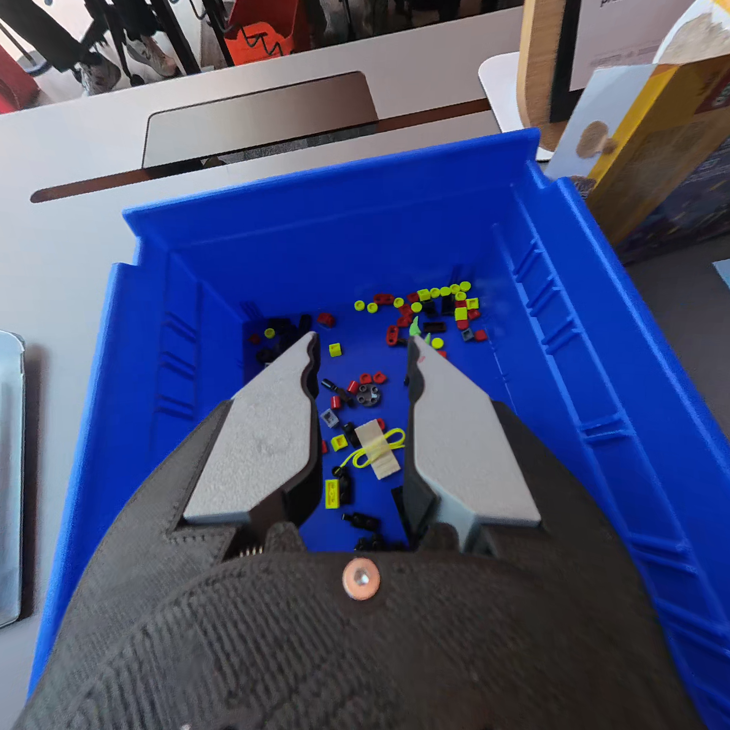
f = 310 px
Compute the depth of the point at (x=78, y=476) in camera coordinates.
106 millimeters
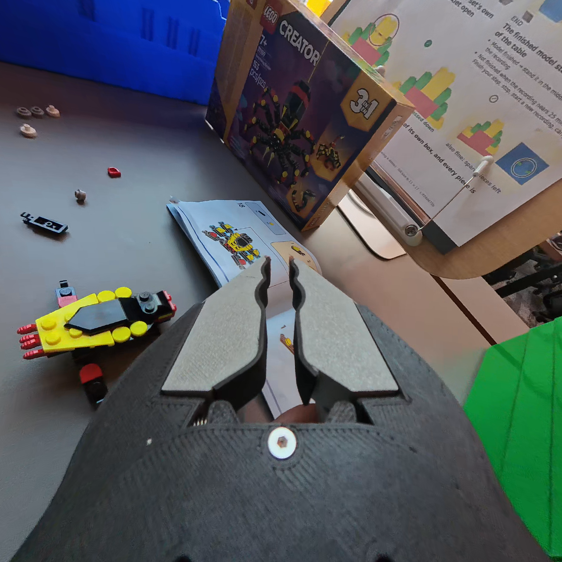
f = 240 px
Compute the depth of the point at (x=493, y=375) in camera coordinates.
254 millimeters
